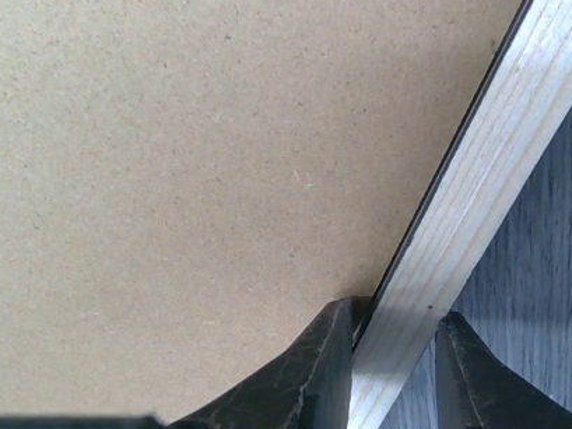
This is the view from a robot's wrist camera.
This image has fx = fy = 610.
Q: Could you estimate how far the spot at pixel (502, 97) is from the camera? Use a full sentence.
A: In camera coordinates, the spot at pixel (502, 97) has a depth of 106 millimetres.
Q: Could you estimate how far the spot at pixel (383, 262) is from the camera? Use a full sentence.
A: In camera coordinates, the spot at pixel (383, 262) has a depth of 146 millimetres.
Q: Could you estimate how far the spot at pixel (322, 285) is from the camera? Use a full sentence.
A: In camera coordinates, the spot at pixel (322, 285) has a depth of 156 millimetres.
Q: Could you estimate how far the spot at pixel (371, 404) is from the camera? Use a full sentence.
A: In camera coordinates, the spot at pixel (371, 404) has a depth of 83 millimetres.
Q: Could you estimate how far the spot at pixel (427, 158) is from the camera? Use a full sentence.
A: In camera coordinates, the spot at pixel (427, 158) has a depth of 131 millimetres.
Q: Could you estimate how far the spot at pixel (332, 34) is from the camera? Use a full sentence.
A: In camera coordinates, the spot at pixel (332, 34) has a depth of 125 millimetres.
